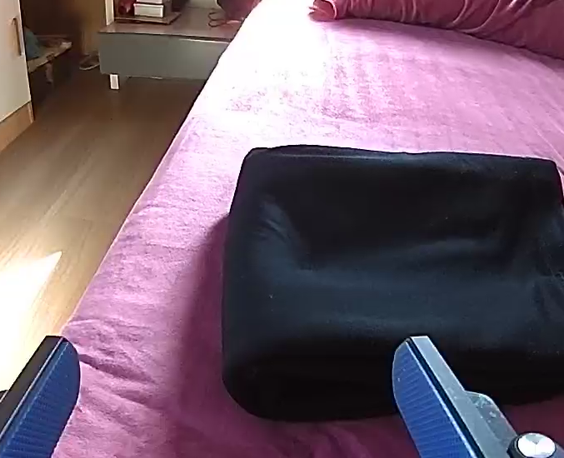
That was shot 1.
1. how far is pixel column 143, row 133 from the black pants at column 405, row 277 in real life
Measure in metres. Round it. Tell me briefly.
It's about 1.37 m.
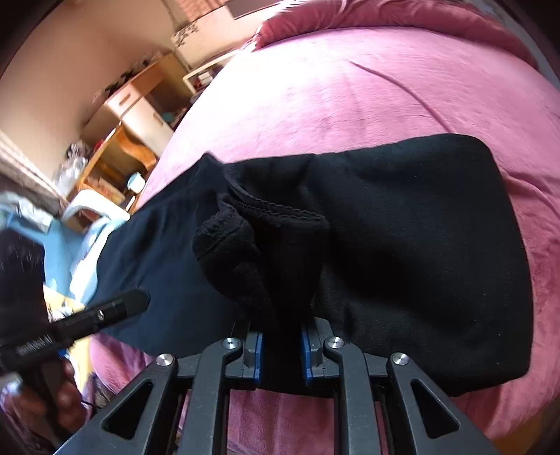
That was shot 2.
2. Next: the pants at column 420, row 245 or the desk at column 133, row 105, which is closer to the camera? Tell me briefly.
The pants is nearer the lens.
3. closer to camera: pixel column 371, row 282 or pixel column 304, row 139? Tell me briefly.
The closer one is pixel column 371, row 282.
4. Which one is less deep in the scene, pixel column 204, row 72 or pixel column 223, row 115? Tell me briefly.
pixel column 223, row 115
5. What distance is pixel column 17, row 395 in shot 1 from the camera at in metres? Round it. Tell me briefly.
0.09 m, roughly.
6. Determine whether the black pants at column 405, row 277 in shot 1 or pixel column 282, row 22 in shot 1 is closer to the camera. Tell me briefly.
The black pants at column 405, row 277 in shot 1 is closer.
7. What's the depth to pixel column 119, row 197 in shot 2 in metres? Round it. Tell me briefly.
Depth: 1.13 m.
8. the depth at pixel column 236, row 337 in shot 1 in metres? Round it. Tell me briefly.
About 0.28 m from the camera.
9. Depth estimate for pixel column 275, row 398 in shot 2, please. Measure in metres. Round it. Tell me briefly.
0.14 m from the camera.
